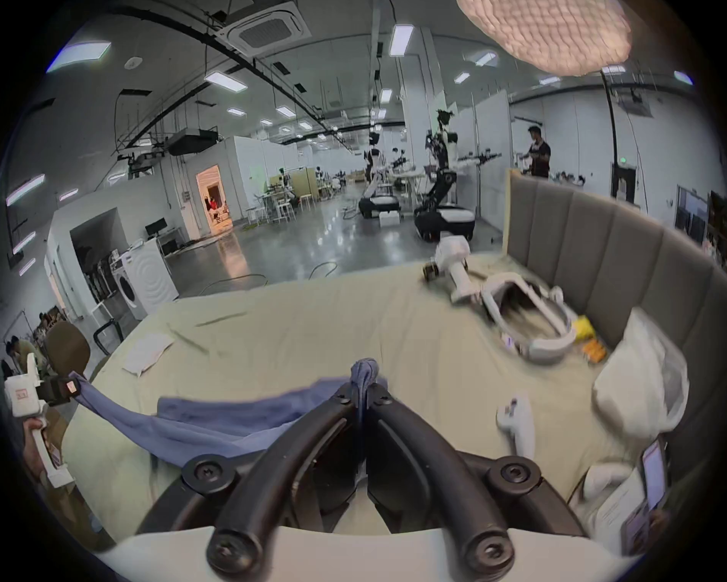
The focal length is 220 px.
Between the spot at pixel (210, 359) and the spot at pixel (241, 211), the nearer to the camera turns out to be the spot at pixel (210, 359).
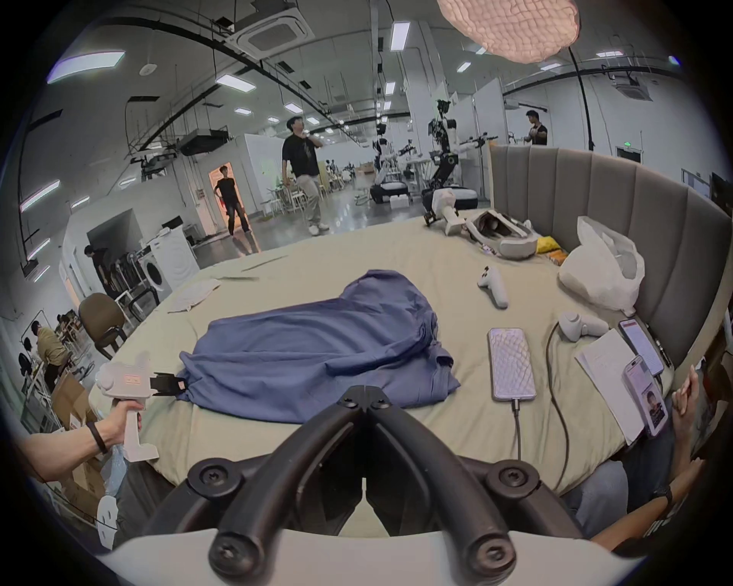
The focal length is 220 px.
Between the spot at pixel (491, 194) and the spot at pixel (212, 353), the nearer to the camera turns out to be the spot at pixel (212, 353).
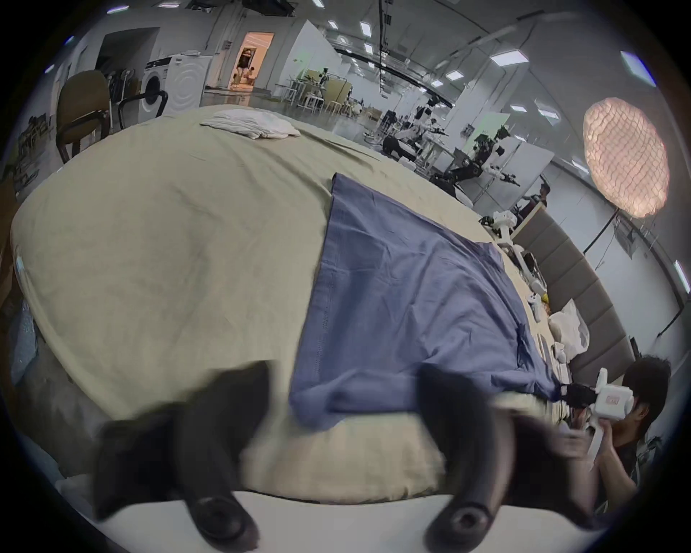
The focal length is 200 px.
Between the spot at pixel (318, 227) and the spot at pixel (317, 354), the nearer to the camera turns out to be the spot at pixel (317, 354).
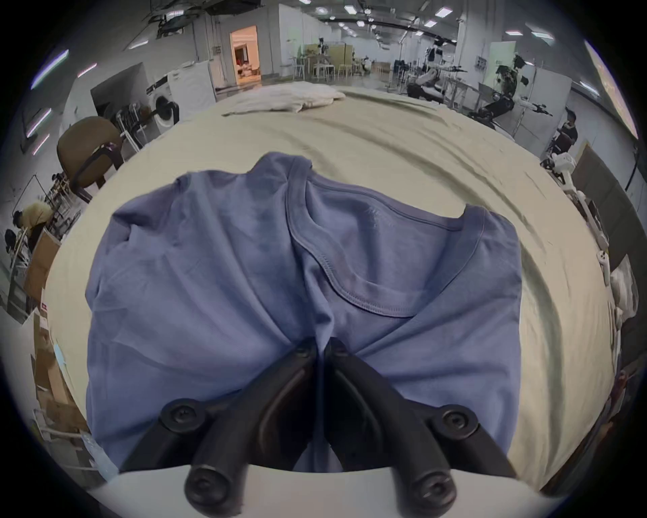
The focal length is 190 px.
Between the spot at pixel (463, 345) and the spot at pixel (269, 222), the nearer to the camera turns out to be the spot at pixel (463, 345).
